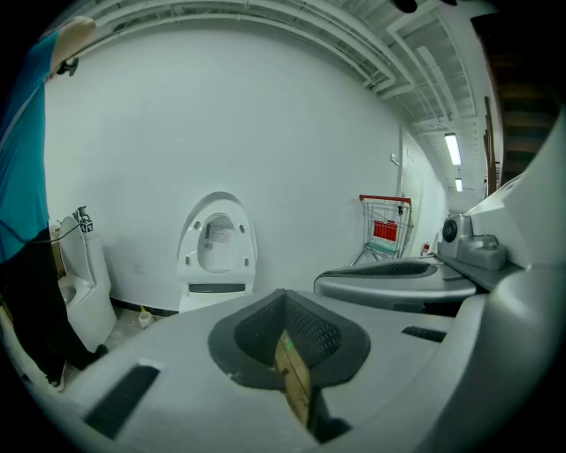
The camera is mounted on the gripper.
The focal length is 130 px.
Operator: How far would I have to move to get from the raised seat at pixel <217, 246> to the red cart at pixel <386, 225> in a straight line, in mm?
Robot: That's roughly 1371 millimetres.
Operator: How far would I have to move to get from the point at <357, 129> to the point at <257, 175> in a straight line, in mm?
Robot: That's roughly 1115 millimetres.
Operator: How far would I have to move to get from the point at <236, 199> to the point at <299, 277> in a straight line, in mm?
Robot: That's roughly 788 millimetres.
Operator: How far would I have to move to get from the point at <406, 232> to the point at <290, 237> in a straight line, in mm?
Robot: That's roughly 1103 millimetres.
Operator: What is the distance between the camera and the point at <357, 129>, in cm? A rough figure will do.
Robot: Depth: 106 centimetres.
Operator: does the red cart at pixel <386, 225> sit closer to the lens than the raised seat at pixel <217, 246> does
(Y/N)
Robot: N
